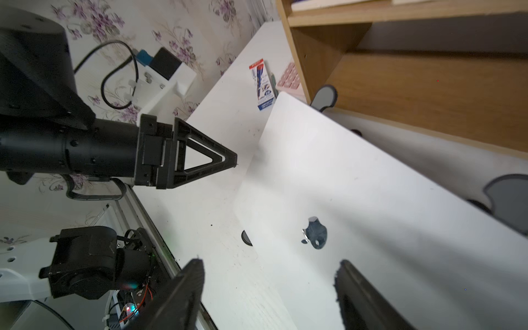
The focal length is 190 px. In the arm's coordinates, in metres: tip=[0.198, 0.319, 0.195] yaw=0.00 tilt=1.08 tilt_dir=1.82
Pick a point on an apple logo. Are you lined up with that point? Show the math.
Apple logo: at (316, 234)
Spot straight below the gripper: (319, 281)
Offset right in the image ≈ 0.006 m
Offset up in the image ≈ 0.044 m
Image right, in the arm's axes = (cos(yaw), sin(yaw)) = (cos(0.00), sin(0.00)) = (1.000, 0.000)
Image up, in the arm's axes = (-sin(yaw), cos(yaw)) = (0.000, 1.000)
Move = offset right × image right + offset up × image up = 0.006 × (1.000, 0.000) + 0.044 × (0.000, 1.000) = (0.006, 0.044) m
Target = tip + move = (0.198, 0.319) + (0.006, 0.044) = (0.204, 0.363) m
Length of the move = √(0.006² + 0.044²) = 0.044 m
Lined up (within 0.02 m)? 0.044 ≥ 0.02, so no
